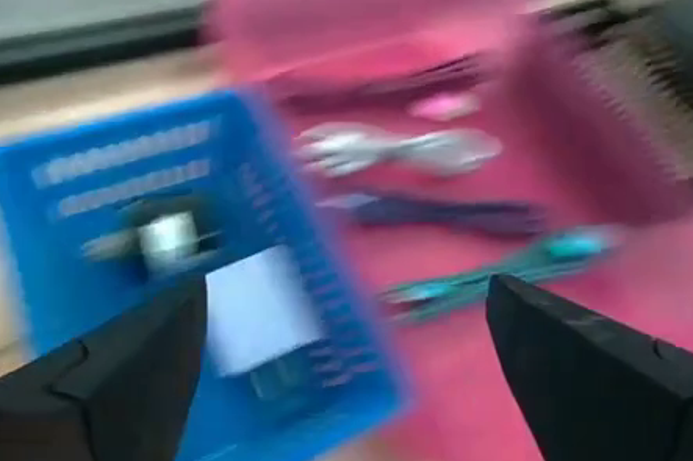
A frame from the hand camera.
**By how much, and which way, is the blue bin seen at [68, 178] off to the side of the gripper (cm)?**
left: 12.3 cm

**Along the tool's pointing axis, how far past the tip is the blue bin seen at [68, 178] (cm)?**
13.4 cm

